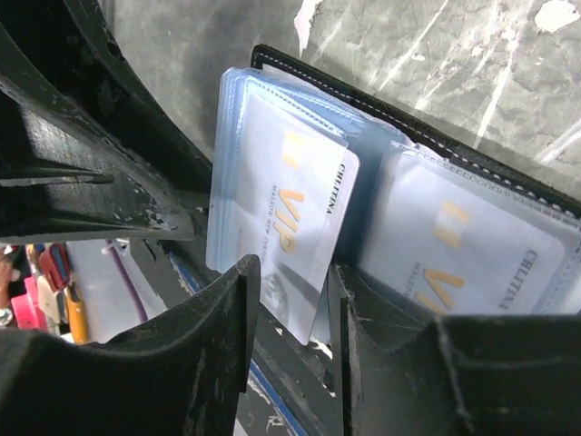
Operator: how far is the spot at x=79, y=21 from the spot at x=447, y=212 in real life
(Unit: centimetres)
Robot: 16.2 cm.
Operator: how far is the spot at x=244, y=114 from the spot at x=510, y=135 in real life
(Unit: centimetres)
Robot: 9.0 cm.
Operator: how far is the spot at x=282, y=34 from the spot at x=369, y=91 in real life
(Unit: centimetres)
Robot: 5.2 cm.
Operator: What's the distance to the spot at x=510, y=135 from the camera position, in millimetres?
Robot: 98 mm.
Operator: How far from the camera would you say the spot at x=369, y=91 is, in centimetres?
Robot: 13.0 cm.
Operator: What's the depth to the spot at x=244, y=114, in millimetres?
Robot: 146 mm.
